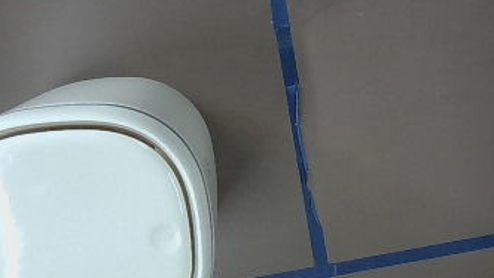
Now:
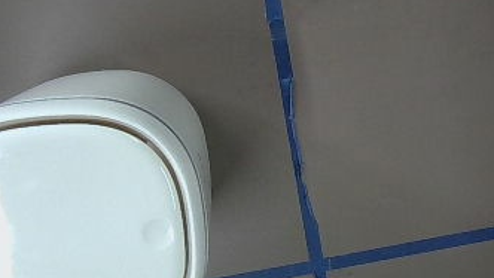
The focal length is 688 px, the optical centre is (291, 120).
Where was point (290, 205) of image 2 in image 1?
[296, 211]
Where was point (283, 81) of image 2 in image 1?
[289, 87]
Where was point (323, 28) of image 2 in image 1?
[329, 36]
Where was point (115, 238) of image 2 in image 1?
[122, 243]
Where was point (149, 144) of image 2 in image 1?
[157, 150]
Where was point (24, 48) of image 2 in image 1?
[34, 55]
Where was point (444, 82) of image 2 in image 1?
[448, 89]
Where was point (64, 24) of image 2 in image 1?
[73, 31]
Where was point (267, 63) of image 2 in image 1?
[273, 70]
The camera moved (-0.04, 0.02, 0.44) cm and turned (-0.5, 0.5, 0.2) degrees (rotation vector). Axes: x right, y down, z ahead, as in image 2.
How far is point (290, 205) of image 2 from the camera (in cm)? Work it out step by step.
Same point in image 1: (296, 211)
Lens distortion: small
With the camera's turn undone = (296, 211) rotated by (0.5, -0.5, -0.2) degrees = (290, 205)
Disparity in x = 290 - 290 = 0 px, too small to triangulate
Depth by eye ≈ 47.7 cm
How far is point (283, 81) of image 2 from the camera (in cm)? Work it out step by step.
Same point in image 1: (289, 87)
Lens distortion: small
With the camera's turn undone = (289, 87) rotated by (0.5, -0.5, -0.2) degrees = (283, 81)
Disparity in x = 283 - 283 = 0 px, too small to triangulate
Depth by eye ≈ 45.5 cm
